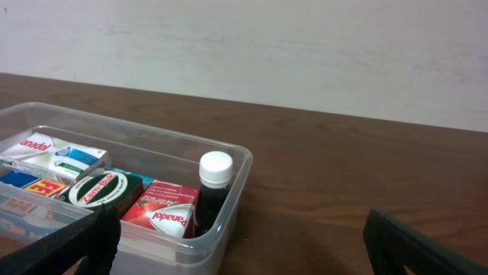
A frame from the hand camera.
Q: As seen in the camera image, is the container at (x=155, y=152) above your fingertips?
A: Yes.
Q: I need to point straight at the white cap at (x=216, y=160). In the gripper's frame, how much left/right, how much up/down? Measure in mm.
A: It's 23mm to the left and 38mm down in the gripper's frame.
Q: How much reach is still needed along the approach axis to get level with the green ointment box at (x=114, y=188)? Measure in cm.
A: 14.2cm.
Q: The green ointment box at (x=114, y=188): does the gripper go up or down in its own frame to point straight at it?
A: You'd move down.
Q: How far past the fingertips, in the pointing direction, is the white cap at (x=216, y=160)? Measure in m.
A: About 0.116m.
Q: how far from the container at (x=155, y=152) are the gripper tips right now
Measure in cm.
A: The gap is 24.1cm.
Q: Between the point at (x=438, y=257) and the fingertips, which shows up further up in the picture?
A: The fingertips are further up in the picture.
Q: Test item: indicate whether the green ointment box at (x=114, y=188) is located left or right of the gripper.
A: Confirmed: left.
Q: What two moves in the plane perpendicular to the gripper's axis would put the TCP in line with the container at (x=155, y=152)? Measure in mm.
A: The in-plane displacement from the gripper axis to the container at (x=155, y=152) amounts to 110mm to the left and 75mm down.
